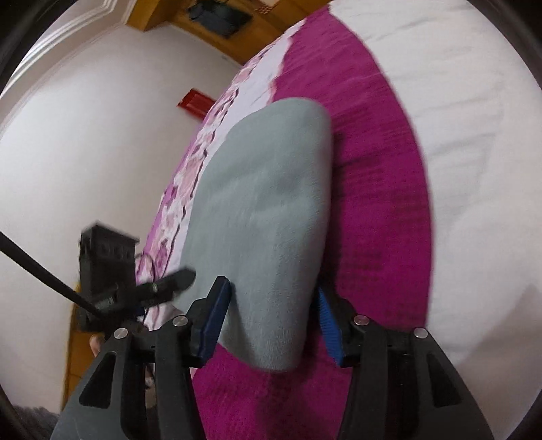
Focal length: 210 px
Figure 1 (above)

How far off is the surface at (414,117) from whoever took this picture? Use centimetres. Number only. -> 10
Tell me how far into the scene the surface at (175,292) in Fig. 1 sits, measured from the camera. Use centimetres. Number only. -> 17
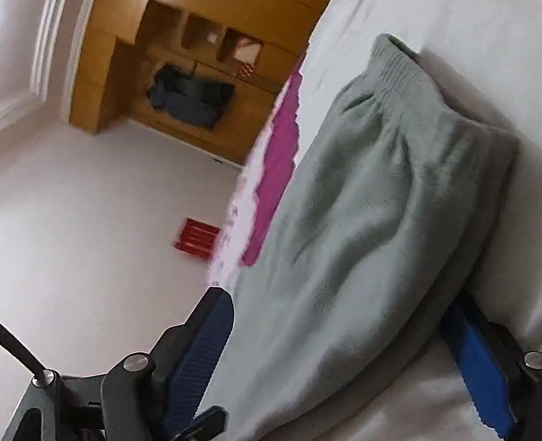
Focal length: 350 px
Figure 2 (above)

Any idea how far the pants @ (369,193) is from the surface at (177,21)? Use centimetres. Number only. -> 362
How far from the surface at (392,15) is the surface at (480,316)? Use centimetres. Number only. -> 25
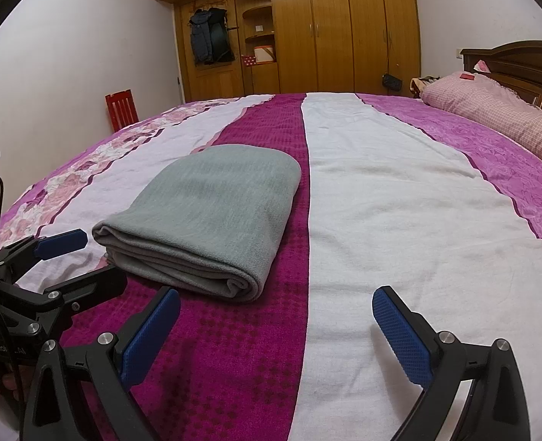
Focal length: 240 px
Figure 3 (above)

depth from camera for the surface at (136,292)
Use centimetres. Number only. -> 15
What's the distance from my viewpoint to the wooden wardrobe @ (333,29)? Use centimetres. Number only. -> 181
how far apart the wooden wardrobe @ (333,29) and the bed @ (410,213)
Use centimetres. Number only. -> 263
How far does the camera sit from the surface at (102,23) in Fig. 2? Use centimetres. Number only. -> 261
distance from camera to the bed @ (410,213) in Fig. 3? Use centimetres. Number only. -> 20
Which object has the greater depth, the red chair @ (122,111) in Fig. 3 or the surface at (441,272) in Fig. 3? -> red chair @ (122,111) in Fig. 3
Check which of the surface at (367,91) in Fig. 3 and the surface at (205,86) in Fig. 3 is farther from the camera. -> surface at (205,86) in Fig. 3
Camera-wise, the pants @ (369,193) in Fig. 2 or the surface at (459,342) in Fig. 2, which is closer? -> surface at (459,342) in Fig. 2
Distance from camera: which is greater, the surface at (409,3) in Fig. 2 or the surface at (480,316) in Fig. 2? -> surface at (409,3) in Fig. 2
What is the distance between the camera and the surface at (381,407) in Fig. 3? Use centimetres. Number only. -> 8
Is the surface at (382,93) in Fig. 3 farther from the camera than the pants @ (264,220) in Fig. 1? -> yes
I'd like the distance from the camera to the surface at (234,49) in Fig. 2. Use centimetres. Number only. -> 295
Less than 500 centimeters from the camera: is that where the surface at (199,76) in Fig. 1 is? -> yes
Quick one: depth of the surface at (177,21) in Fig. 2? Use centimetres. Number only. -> 301
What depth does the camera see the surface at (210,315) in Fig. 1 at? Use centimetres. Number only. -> 8
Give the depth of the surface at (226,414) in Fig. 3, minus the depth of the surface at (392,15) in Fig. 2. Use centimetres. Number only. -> -15
